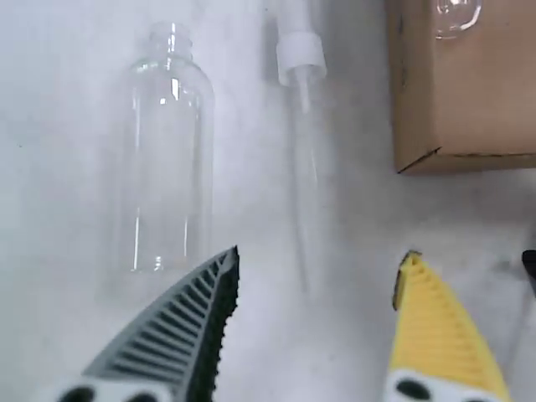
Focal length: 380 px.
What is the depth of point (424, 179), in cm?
17.4
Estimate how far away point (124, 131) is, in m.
0.191
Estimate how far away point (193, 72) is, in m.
0.190
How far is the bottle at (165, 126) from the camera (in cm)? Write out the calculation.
Physical span ≈ 12.4 cm
Opposite edges: (159, 270), (171, 22)
Span in pixels = √((171 - 159)² + (270 - 22)²) = 248 px
Distance = focal length × physical span / span in pixels = 380 × 12.4 / 248 = 19.0 cm
